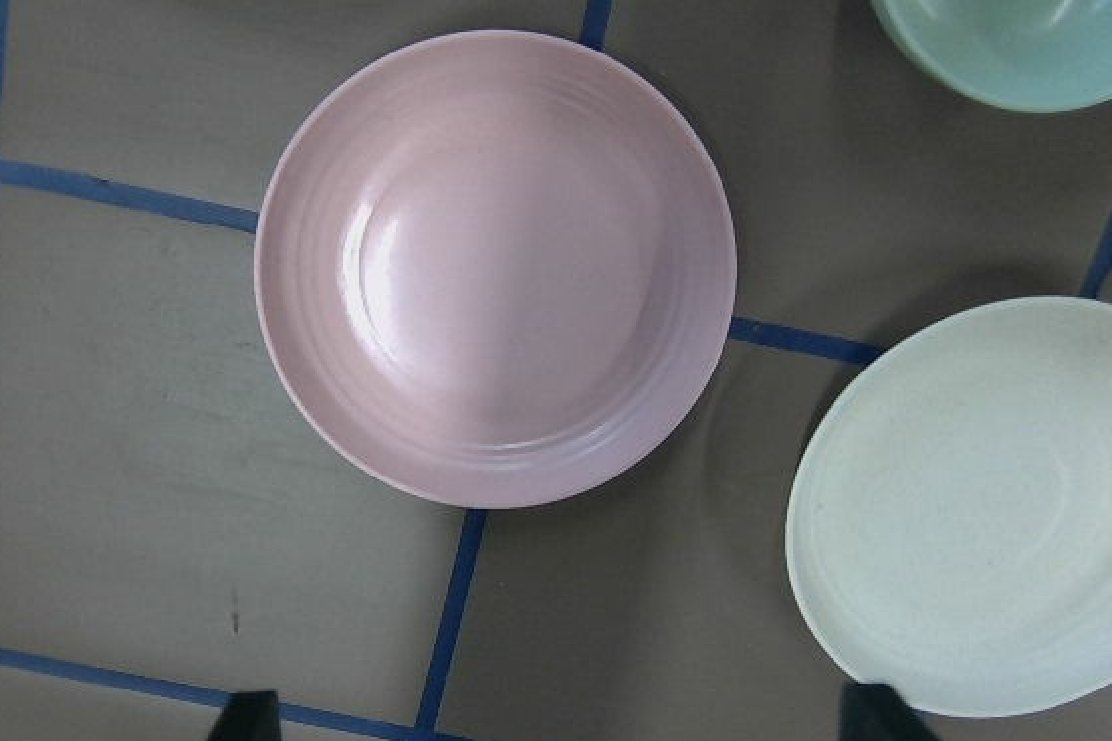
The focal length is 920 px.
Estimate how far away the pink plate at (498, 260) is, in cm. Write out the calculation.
Physical size ~ 19.8 cm
Opposite edges: (256, 268), (734, 268)
Apparent size = 734 - 256 = 478 px
Depth = focal length * physical size / apparent size = 920 * 19.8 / 478 = 38.1 cm
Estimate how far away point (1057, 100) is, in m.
0.334
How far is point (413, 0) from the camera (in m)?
0.356
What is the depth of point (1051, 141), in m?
0.369
